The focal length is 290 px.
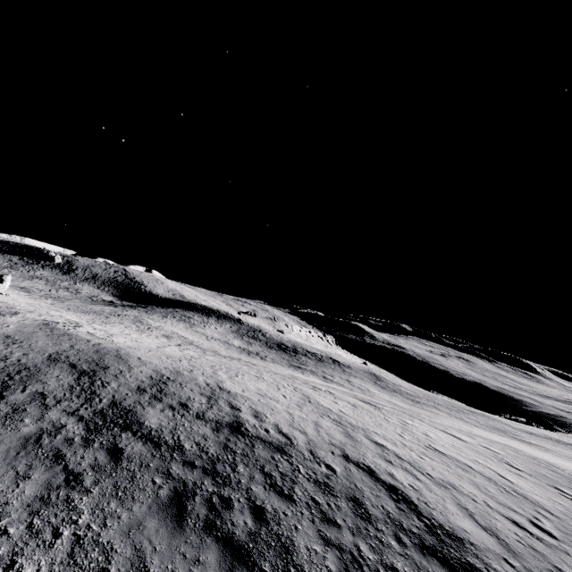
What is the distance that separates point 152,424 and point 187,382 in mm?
4055

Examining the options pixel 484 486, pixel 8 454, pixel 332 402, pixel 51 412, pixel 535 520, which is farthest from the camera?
pixel 332 402

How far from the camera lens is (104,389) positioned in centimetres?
1060

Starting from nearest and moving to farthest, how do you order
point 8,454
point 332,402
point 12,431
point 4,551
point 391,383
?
point 4,551
point 8,454
point 12,431
point 332,402
point 391,383

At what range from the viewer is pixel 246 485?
7.80 meters

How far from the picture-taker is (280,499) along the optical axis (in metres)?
7.66

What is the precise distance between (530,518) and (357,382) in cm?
4362

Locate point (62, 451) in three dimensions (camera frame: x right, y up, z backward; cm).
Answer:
(-564, -418, -721)

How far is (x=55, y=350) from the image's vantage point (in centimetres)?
1260

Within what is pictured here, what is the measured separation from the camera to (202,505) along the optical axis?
6.83 m

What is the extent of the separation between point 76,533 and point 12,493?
1673 millimetres

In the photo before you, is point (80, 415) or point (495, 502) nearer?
point (80, 415)

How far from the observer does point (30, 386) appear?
30.9 ft

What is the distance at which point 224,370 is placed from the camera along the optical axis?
18719mm

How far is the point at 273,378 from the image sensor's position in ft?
70.3

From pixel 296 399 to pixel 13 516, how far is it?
12.6 meters

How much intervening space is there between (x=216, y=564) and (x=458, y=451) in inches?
589

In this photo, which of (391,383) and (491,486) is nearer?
(491,486)

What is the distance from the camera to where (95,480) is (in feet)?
22.0

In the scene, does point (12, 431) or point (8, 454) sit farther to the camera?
point (12, 431)

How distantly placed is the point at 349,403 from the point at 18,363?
1753 centimetres

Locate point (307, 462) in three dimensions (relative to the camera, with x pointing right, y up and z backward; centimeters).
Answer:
(71, -595, -965)

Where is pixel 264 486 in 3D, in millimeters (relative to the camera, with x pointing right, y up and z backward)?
(-608, -5574, -7945)
